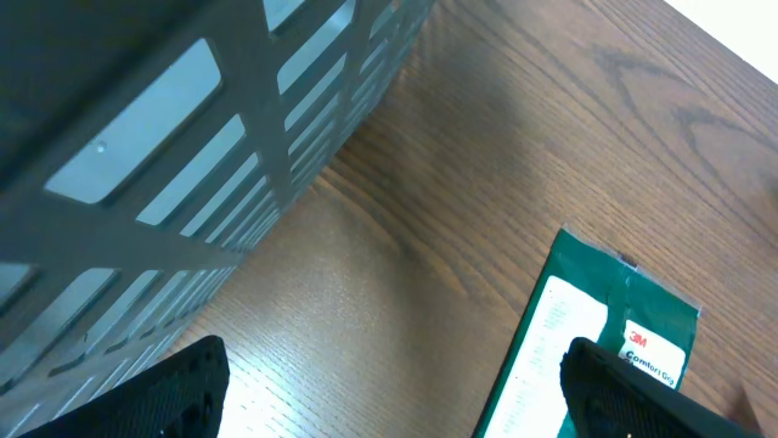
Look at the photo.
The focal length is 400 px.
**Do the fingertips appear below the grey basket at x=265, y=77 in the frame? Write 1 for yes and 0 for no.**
1

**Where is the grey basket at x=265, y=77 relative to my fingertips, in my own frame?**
left: 2.1 cm, up: 6.4 cm, forward: 0.3 cm

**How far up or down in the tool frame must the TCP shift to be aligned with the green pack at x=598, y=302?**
down: 11.9 cm

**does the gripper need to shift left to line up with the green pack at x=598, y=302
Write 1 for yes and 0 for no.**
0

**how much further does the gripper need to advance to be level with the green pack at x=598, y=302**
17.4 cm

